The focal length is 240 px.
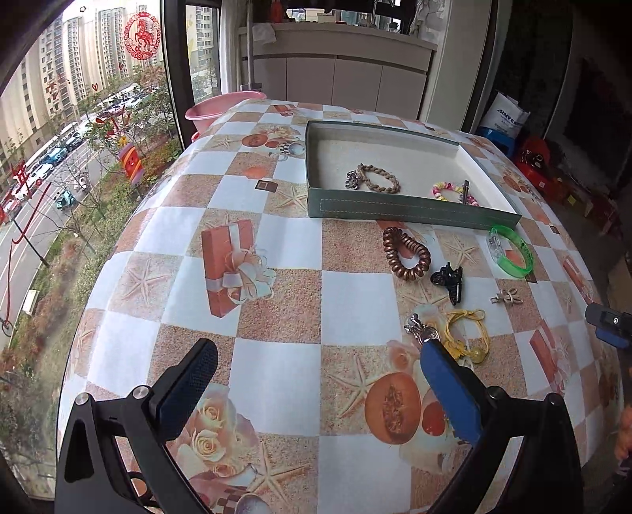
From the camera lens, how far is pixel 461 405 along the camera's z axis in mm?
65

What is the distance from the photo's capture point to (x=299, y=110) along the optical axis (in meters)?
0.465

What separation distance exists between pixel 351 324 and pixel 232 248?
0.407ft

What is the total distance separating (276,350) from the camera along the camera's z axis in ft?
0.542

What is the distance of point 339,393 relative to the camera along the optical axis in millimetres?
151

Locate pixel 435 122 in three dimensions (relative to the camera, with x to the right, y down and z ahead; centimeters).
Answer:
(74.3, -93.8, 120.8)

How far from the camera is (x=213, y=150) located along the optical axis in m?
0.316

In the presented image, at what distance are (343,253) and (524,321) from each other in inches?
8.32

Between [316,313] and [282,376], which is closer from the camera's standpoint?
[282,376]

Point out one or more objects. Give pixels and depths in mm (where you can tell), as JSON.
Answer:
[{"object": "table", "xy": [277, 368], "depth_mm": 158}, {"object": "braided bracelet", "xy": [380, 179]}]

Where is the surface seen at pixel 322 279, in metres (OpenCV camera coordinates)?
(0.003, 0.008, 0.205)

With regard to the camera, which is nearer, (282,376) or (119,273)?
(282,376)

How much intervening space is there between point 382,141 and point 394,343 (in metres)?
0.347

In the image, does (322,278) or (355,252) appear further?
(355,252)

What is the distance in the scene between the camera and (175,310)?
168mm

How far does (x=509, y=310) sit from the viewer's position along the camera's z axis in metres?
0.194

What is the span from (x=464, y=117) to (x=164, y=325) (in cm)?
176.6

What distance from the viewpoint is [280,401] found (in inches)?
5.67
